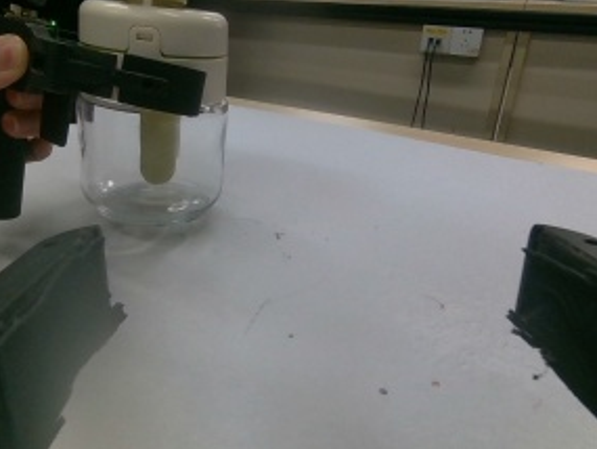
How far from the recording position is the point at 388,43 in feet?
4.71

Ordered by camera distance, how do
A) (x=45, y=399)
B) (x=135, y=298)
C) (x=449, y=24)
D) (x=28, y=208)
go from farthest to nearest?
1. (x=449, y=24)
2. (x=28, y=208)
3. (x=135, y=298)
4. (x=45, y=399)

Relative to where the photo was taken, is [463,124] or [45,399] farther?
[463,124]

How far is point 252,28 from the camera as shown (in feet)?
5.30

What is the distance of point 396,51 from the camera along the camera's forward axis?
4.717 feet

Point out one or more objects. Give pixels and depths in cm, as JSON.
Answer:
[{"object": "jar", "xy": [153, 160], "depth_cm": 24.1}]

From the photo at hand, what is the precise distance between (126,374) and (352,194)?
20.3 centimetres

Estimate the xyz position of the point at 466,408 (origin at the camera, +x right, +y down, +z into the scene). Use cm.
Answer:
(6.2, 6.8, 17.5)

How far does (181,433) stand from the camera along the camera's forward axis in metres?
0.16

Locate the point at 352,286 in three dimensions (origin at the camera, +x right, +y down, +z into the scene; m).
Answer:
(0.028, 0.032, 0.238)

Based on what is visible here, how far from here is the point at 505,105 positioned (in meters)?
1.38

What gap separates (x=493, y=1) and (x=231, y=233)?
1.31 m

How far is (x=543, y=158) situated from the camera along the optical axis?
0.46 metres

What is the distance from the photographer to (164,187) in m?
0.25

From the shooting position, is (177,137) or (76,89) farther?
(177,137)

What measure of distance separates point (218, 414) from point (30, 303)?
0.12 metres

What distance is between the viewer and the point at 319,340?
0.20 m

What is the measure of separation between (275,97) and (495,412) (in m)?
1.63
